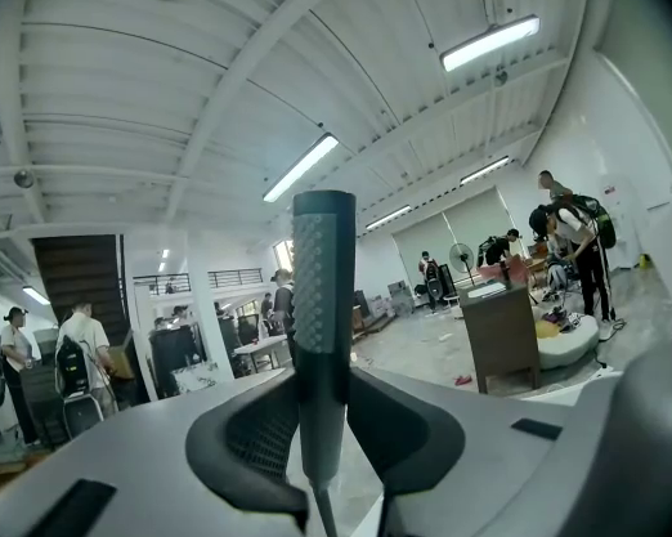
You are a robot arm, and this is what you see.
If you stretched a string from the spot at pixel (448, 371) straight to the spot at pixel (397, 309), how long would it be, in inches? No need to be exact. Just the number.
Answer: 195
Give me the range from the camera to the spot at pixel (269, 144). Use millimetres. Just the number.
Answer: 2757
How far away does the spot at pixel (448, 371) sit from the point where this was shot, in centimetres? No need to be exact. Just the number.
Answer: 249
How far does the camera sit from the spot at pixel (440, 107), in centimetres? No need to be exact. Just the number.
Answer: 265
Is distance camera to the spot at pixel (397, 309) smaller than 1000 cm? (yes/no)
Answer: yes
